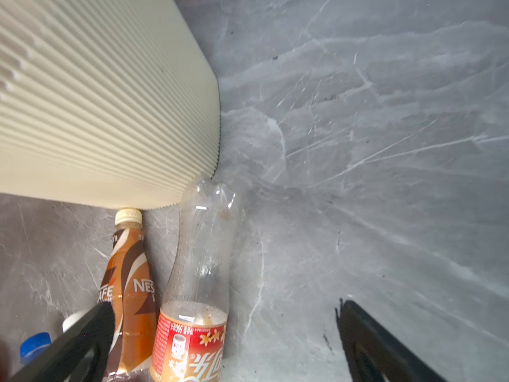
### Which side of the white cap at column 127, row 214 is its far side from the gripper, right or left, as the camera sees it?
left

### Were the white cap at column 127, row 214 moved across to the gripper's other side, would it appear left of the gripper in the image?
no

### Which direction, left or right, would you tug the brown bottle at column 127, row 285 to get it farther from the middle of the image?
left

